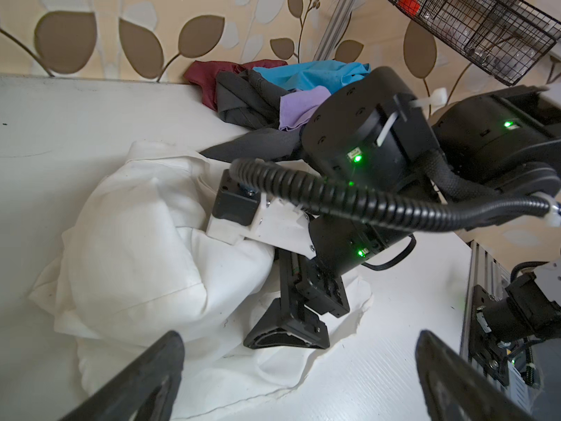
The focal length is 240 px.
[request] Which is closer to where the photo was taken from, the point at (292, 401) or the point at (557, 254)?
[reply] point at (292, 401)
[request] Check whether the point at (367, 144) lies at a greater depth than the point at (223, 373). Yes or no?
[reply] No.
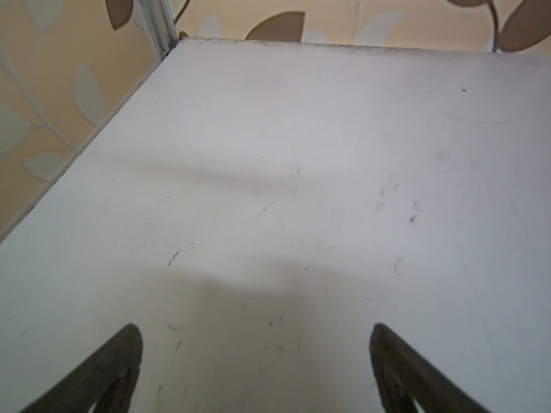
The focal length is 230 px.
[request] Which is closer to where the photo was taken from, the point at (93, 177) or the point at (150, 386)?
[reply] point at (150, 386)
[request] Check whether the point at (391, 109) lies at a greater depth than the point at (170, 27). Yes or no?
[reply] No.
